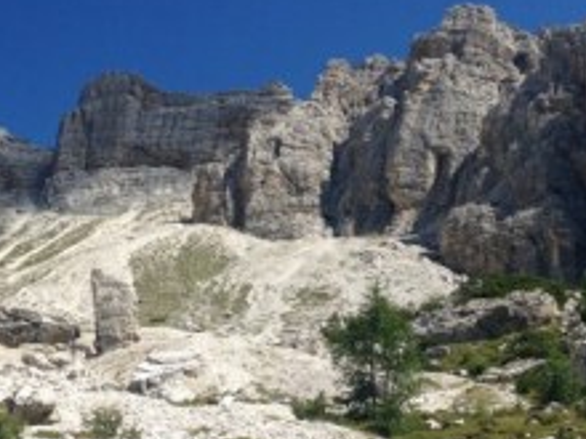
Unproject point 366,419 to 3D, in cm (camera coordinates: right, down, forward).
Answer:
(316, 889, 4846)

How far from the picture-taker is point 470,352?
7481 cm

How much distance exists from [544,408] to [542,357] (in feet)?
60.6

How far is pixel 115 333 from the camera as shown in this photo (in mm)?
77274

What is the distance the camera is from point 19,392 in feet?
136

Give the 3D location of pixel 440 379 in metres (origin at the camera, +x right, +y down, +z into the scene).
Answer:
(8.43, 9.32, 63.90)

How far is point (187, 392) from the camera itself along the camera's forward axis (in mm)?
53512

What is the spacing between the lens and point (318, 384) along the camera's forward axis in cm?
6378

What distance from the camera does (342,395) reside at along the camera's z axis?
59.5 m

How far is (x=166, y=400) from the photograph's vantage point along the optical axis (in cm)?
4750

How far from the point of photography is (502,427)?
45301 millimetres

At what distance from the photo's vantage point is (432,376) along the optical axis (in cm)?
6468

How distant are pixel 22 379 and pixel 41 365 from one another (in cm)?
1850

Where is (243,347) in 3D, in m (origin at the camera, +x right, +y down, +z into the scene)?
(-3.17, 8.02, 67.71)

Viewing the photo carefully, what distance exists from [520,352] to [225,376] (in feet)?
70.7
